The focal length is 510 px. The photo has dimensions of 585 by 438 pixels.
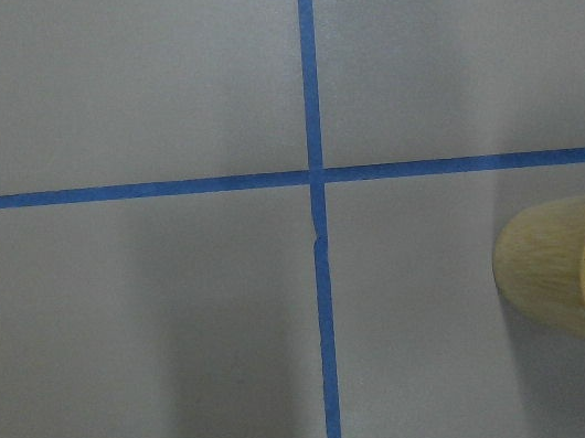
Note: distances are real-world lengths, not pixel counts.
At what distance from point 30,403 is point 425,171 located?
324mm

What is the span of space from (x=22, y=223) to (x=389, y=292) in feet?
0.874

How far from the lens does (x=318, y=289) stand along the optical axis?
35.1 centimetres

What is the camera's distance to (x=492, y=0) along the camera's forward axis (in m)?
0.344

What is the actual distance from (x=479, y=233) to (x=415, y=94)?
0.342ft

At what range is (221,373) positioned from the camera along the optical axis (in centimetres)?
35.7

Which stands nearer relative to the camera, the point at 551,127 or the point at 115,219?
the point at 551,127

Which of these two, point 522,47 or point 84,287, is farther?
point 84,287

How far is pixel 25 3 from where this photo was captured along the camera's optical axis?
1.234 feet

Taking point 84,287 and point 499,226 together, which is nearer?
point 499,226

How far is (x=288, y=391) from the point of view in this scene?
0.352 metres

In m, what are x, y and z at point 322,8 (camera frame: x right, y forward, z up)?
(0.021, 0.355, 0.148)

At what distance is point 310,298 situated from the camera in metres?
0.352

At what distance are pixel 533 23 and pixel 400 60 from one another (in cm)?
9.2

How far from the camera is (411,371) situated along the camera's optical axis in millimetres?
344

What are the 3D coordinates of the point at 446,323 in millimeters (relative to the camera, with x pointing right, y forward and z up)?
(104, 342, -71)

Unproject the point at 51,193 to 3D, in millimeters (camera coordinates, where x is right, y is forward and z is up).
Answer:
(-174, 371, 18)

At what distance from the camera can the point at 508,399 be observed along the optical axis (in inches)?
13.27

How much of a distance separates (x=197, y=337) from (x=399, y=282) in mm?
145

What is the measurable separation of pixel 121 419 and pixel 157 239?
0.129m

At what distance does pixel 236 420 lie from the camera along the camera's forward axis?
355mm
